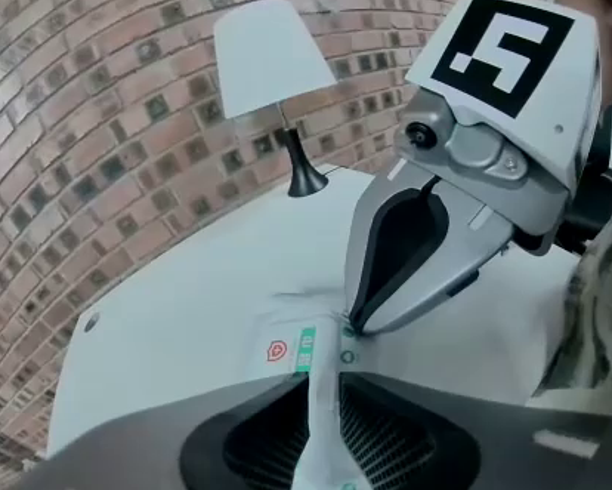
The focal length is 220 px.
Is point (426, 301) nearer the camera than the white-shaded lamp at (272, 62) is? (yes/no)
yes
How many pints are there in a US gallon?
Eight pints.
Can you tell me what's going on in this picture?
Two grippers are close to a pale plastic-looking item with green and red printing, over a white table with a lamp and a brick-patterned wall behind it.
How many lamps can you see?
One.
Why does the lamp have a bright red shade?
It doesn't; the shade is white.
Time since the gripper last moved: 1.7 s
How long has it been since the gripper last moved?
It has been 1.7 seconds since the gripper last moved.
